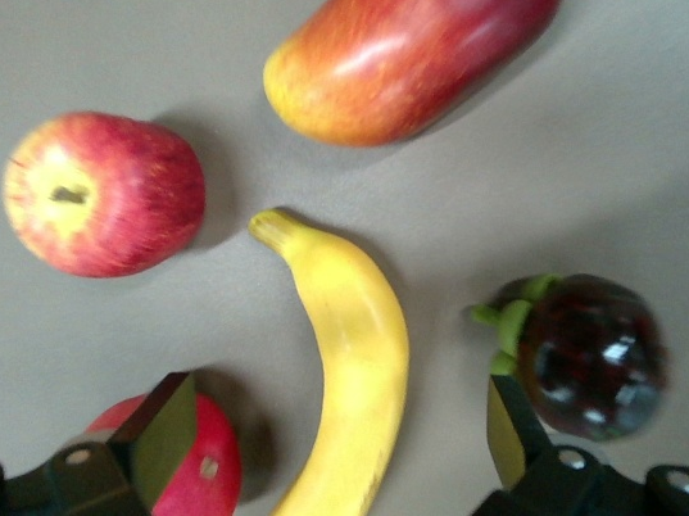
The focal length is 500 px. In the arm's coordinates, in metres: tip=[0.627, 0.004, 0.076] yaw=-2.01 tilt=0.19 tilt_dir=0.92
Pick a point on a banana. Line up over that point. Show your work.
Banana: at (347, 294)
Going straight down, the gripper lands at: (367, 356)
Error right in the picture ~ -0.009 m
Error up in the picture ~ 0.026 m
Picture right, in the arm's axes = (cos(yaw), sin(yaw)) = (cos(-2.01), sin(-2.01)) = (-0.425, -0.905)
Picture up, in the arm's axes = (-sin(yaw), cos(yaw)) = (0.905, -0.425)
Move = error right * picture right + error up * picture up = -0.009 * (-0.425, -0.905) + 0.026 * (0.905, -0.425) = (0.027, -0.003) m
Goal = tip + move = (0.627, 0.004) + (0.027, -0.003) = (0.654, 0.001) m
Length of the move = sqrt(0.027**2 + (-0.003)**2) = 0.027 m
Already lined up (within 0.02 m)? 0.027 >= 0.02, so no
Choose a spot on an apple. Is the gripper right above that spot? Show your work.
Apple: at (104, 189)
Going straight down, the gripper lands at: (367, 356)
Error right in the picture ~ -0.094 m
Error up in the picture ~ 0.072 m
Picture right, in the arm's axes = (cos(yaw), sin(yaw)) = (cos(-2.01), sin(-2.01)) = (-0.425, -0.905)
Picture up, in the arm's axes = (-sin(yaw), cos(yaw)) = (0.905, -0.425)
Move = error right * picture right + error up * picture up = -0.094 * (-0.425, -0.905) + 0.072 * (0.905, -0.425) = (0.105, 0.054) m
Goal = tip + move = (0.627, 0.004) + (0.105, 0.054) = (0.732, 0.058) m
Length of the move = sqrt(0.105**2 + 0.054**2) = 0.118 m
Lined up (within 0.02 m)? 0.118 >= 0.02, so no
